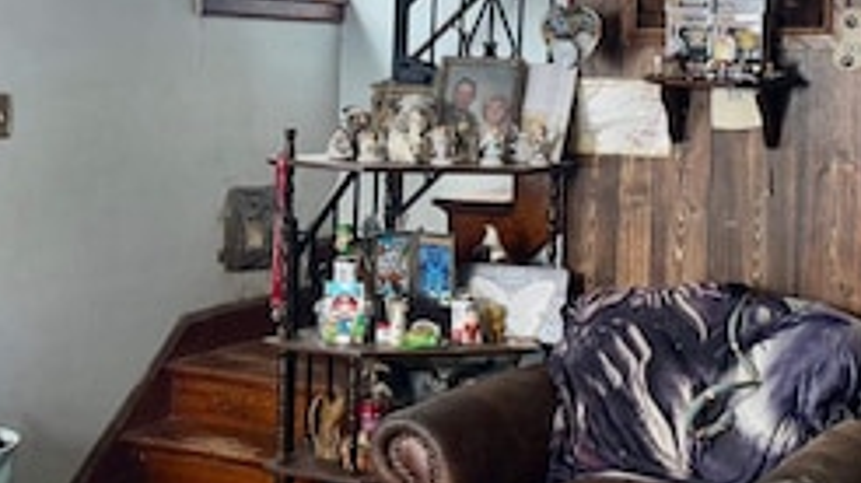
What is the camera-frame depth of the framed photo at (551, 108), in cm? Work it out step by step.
Edge pixels: (555, 62), (539, 166)
Real size across the line of sight: about 29.5 cm
Apparent size = sqrt((555 - 539)^2 + (166 - 62)^2) = 105 px
Focal length: about 1490 px
Depth = focal length * real size / apparent size = 1490 * 29.5 / 105 = 418.6 cm
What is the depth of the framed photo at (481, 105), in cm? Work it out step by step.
Edge pixels: (484, 57), (484, 166)
Real size across the line of sight: about 30.3 cm
Apparent size = 166 - 57 = 109 px
Depth = focal length * real size / apparent size = 1490 * 30.3 / 109 = 414.2 cm
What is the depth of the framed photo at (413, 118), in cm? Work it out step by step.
Edge pixels: (370, 128), (455, 128)
Real size across the line of sight: about 22.9 cm
Apparent size = 455 - 370 = 85 px
Depth = focal length * real size / apparent size = 1490 * 22.9 / 85 = 401.4 cm
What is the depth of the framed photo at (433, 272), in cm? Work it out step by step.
Edge pixels: (436, 233), (435, 303)
Real size across the line of sight: about 19.2 cm
Apparent size = sqrt((436 - 435)^2 + (303 - 233)^2) = 70 px
Depth = focal length * real size / apparent size = 1490 * 19.2 / 70 = 408.7 cm
